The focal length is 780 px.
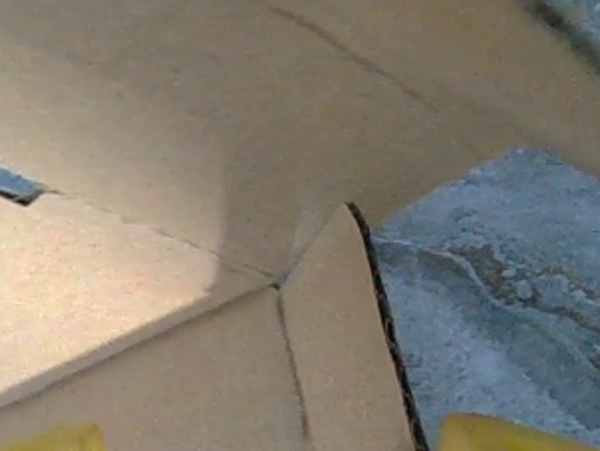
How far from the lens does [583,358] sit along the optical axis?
251 millimetres

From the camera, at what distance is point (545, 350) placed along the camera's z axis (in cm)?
25.7

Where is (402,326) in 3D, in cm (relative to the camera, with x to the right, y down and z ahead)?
(3.6, 3.5, 28.1)

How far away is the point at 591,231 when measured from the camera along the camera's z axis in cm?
24.8

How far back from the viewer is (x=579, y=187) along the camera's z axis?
0.817 ft

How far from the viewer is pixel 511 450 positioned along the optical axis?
8.4 cm

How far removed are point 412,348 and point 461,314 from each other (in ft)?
0.07

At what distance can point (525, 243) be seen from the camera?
0.26 meters

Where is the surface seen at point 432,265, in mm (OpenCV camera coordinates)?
(46, 13, 274)

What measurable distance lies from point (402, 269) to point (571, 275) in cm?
5.7

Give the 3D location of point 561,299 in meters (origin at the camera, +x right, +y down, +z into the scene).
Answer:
(0.083, 0.023, 0.254)

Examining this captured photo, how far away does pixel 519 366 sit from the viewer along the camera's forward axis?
0.26m

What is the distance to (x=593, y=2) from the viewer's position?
244 millimetres

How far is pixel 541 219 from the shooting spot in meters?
0.26
